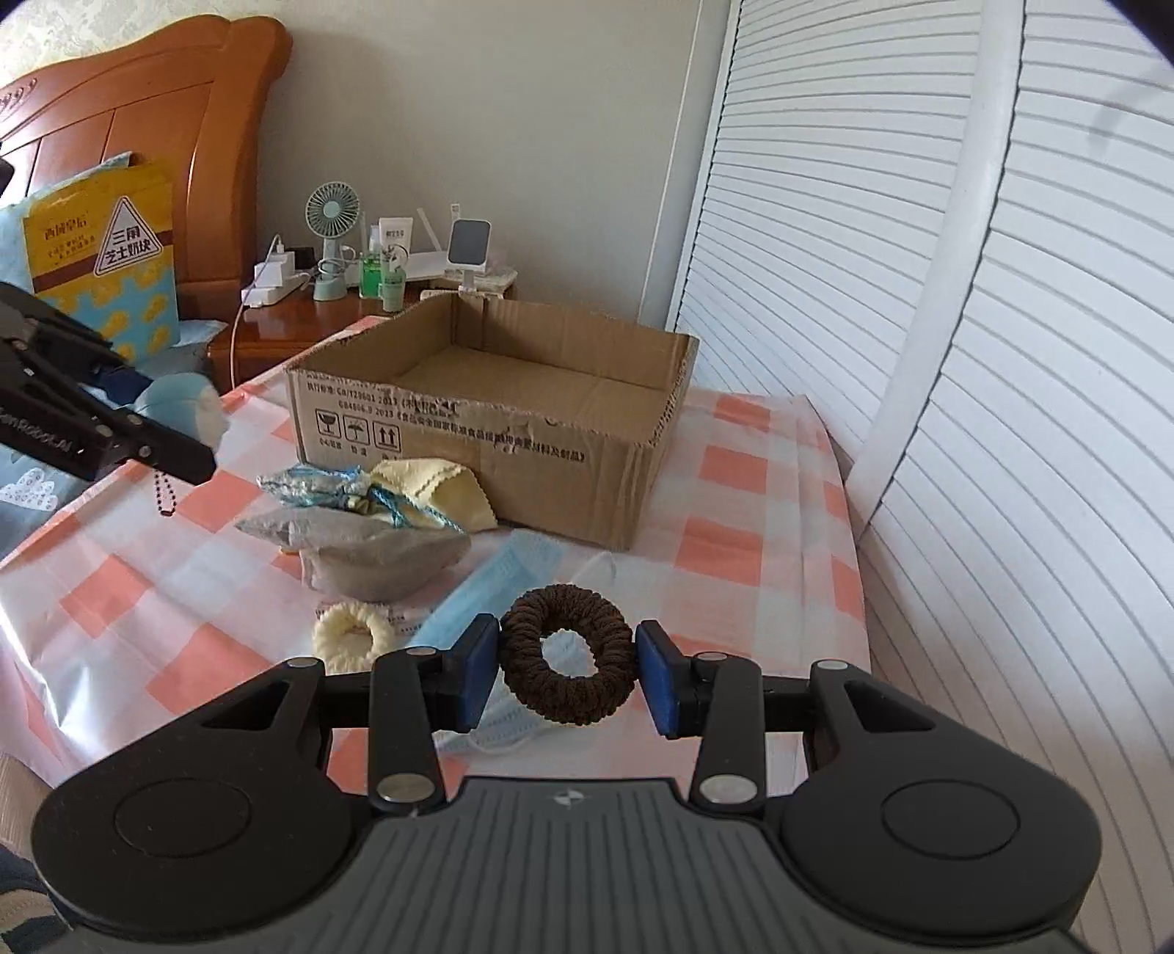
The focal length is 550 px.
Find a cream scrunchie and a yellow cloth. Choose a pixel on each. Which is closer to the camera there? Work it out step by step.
Cream scrunchie: pixel (356, 635), depth ~ 25.9 cm
Yellow cloth: pixel (434, 492), depth ~ 31.4 cm
Comparison: 25.9 < 31.4
Closer: cream scrunchie
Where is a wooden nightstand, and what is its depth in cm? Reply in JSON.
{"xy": [294, 331], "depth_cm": 72.3}
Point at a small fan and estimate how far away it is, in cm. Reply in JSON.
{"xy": [332, 243], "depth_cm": 80.6}
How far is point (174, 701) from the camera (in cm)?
20.3
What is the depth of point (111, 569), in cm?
25.6
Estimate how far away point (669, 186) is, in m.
0.964
